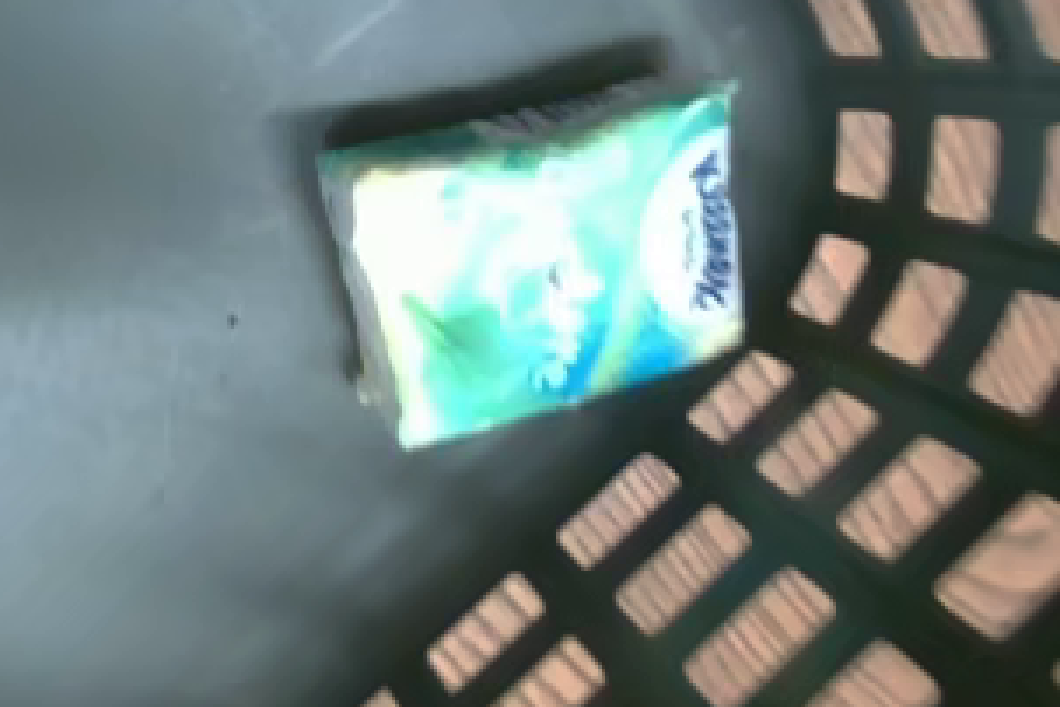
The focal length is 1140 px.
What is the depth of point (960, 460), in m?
0.186
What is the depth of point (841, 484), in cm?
19.9
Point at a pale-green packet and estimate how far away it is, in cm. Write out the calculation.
Location: (540, 222)
Endpoints: (356, 303), (732, 220)
Size in pixels = √((732 − 356)² + (303 − 220)²) = 385 px
Real size ≈ 7.0 cm
Distance = focal length × real size / size in pixels = 1140 × 7.0 / 385 = 20.7 cm
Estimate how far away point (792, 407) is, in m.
0.216
